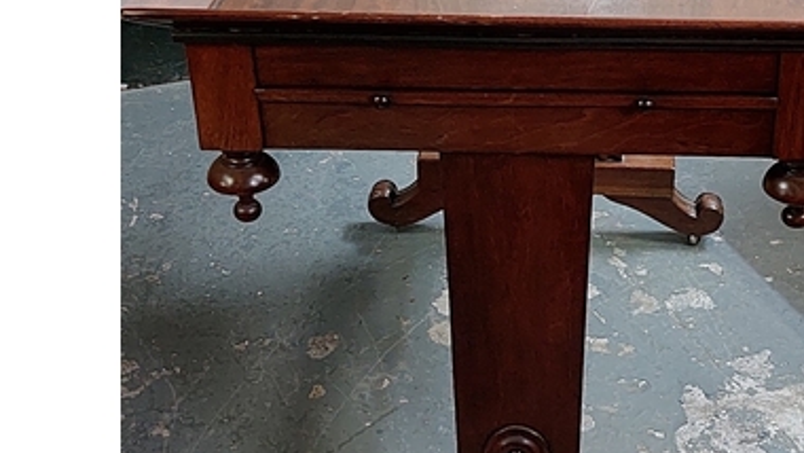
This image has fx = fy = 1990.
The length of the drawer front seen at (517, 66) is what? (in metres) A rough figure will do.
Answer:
The true length of the drawer front seen at (517, 66), not its pixel size, is 0.5 m.
